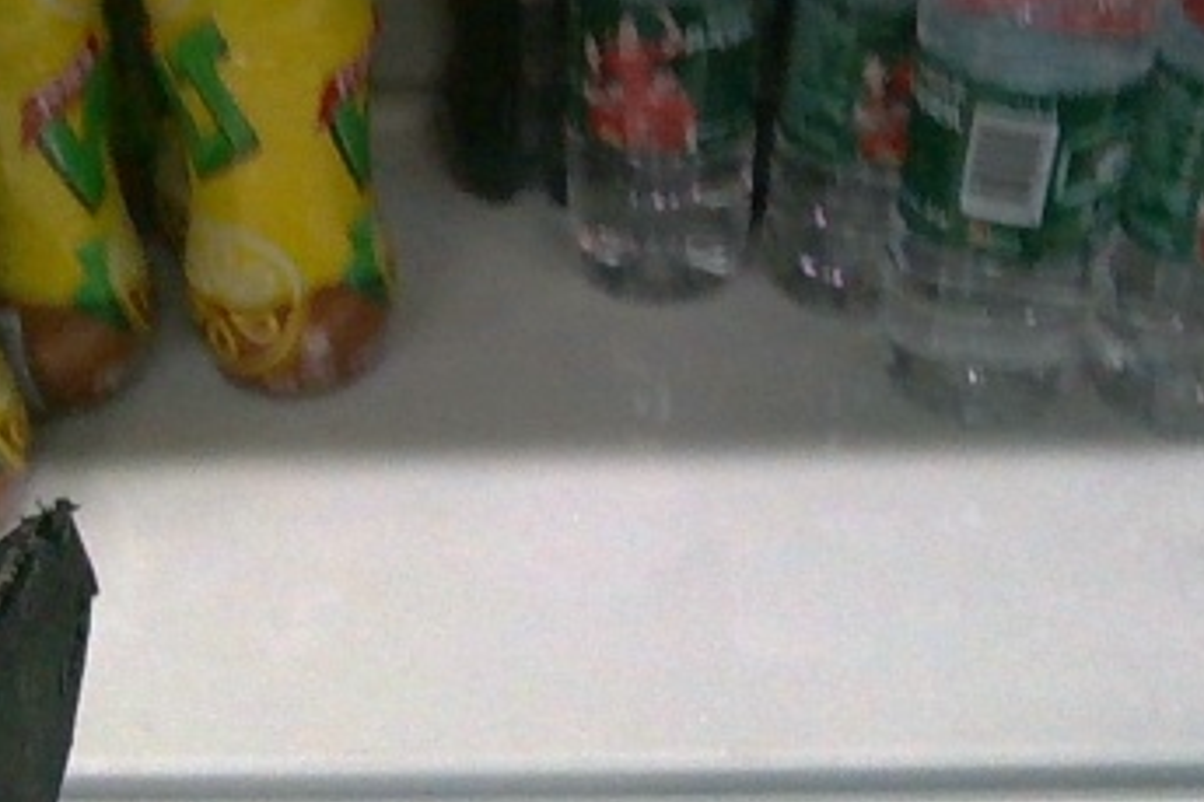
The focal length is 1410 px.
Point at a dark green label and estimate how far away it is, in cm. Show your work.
Location: (1013, 176)
Edges: (906, 148), (1121, 179)
Size in the image = √((1121 − 906)² + (179 − 148)²) = 217 px
Real size ≈ 5.9 cm
Depth = focal length × real size / size in the image = 1410 × 5.9 / 217 = 38.3 cm
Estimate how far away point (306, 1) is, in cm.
37.3
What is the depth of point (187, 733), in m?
0.337
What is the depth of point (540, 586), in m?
0.380
